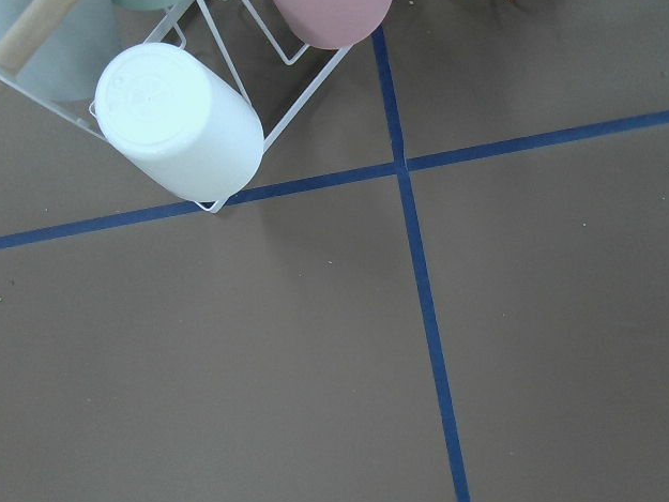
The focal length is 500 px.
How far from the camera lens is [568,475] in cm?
36.5

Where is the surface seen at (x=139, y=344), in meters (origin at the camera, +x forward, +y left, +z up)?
(0.394, 0.154, -0.074)

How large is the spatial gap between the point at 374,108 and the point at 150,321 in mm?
244

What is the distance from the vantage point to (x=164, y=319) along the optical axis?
0.393 m

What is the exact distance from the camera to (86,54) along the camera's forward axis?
0.296 m

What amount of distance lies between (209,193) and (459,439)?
0.836 feet

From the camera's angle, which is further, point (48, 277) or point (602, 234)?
point (48, 277)

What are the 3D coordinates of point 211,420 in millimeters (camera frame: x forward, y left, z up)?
(386, 96, -132)

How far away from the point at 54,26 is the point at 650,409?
0.448m

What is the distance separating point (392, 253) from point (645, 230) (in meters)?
0.188

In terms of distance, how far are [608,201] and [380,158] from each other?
17.3 cm

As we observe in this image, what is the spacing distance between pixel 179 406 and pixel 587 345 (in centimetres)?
31.4

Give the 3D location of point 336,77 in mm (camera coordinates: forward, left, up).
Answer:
(394, -2, 137)

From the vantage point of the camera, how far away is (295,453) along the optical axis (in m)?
0.380

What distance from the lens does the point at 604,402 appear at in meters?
0.366

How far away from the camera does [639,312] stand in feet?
1.206

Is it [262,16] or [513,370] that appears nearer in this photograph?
[513,370]

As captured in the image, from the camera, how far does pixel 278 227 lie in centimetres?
39.1

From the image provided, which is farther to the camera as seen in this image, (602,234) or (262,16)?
(262,16)

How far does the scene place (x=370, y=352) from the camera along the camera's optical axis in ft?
1.248

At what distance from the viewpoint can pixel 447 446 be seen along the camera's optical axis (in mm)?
372
